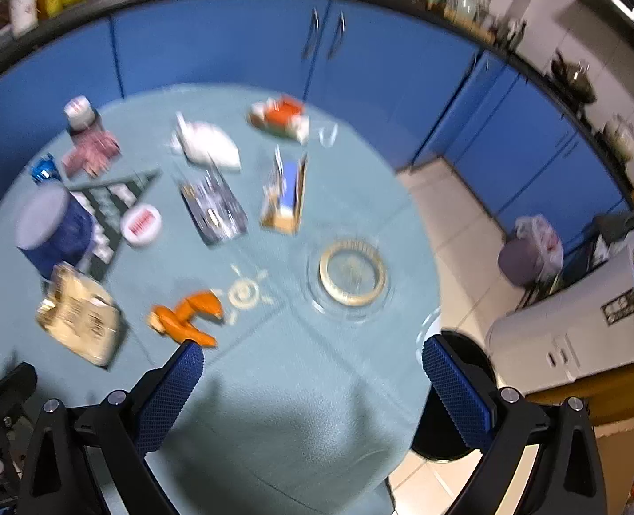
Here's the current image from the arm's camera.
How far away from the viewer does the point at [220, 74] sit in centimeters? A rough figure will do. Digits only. 37
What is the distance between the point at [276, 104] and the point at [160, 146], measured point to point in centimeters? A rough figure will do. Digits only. 14
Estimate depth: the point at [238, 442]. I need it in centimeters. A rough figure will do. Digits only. 16
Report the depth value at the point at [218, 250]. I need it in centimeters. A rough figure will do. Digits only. 22
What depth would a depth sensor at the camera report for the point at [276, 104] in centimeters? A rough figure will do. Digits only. 28
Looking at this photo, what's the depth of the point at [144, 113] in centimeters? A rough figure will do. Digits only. 28
